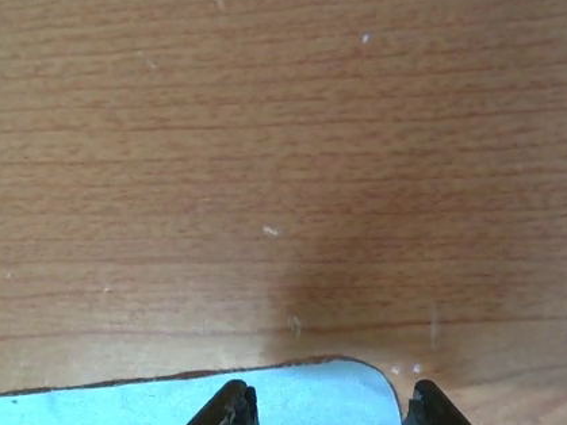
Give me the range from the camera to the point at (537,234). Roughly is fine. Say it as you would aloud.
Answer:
Nine centimetres.
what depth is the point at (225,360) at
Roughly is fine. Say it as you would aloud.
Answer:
Eleven centimetres.
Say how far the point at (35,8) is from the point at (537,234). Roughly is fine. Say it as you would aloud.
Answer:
Ten centimetres.
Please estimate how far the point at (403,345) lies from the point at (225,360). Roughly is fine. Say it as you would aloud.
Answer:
Four centimetres.
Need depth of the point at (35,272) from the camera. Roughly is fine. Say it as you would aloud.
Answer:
Eleven centimetres.
